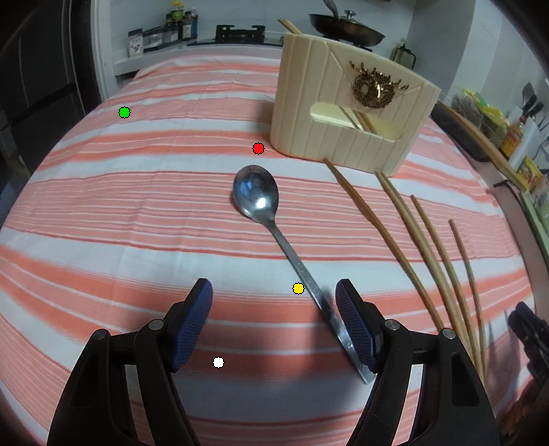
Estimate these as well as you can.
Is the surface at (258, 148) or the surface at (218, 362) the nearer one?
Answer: The surface at (218, 362)
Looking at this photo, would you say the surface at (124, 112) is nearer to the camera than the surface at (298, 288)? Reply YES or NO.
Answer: NO
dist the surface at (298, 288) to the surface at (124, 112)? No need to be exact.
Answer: 373 mm
